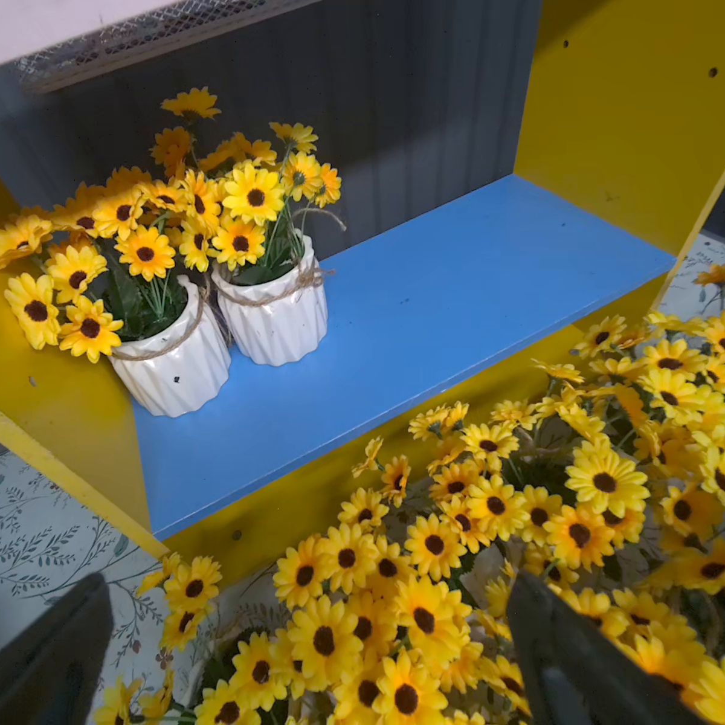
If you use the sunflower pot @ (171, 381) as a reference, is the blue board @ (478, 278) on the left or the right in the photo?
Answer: Right.
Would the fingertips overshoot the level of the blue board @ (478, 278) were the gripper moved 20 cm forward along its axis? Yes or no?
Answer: No.
